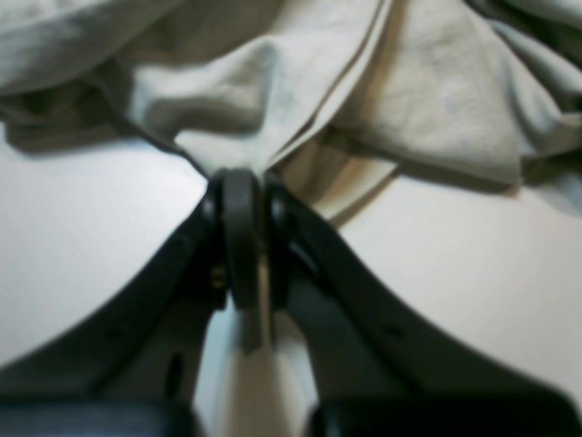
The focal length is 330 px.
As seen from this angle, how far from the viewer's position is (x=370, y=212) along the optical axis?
0.422 ft

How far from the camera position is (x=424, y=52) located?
11.7 centimetres

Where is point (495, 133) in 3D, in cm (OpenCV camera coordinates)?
(6.7, -2.8, 11.7)

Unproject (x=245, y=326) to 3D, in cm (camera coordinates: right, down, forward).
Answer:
(-1.6, 3.8, 11.5)

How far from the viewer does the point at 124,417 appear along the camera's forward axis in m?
0.035

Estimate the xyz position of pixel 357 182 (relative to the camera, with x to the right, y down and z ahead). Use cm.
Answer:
(2.5, -1.4, 13.1)

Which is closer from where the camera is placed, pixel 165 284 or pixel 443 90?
pixel 165 284

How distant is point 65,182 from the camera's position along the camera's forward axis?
12.9cm

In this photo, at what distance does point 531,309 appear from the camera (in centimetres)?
12.0

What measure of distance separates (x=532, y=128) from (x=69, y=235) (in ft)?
0.555

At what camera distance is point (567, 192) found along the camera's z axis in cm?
13.2

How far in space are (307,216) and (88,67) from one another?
98mm

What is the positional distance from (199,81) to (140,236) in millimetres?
62

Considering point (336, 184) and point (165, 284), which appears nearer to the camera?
point (165, 284)

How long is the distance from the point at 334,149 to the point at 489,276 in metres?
0.071

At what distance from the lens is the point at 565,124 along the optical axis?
113 mm

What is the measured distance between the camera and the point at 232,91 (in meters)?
0.117

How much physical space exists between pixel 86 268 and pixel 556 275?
16.9cm

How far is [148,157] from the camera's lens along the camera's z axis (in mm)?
133

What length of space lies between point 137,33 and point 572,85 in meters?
0.144

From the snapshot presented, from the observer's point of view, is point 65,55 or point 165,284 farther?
point 65,55
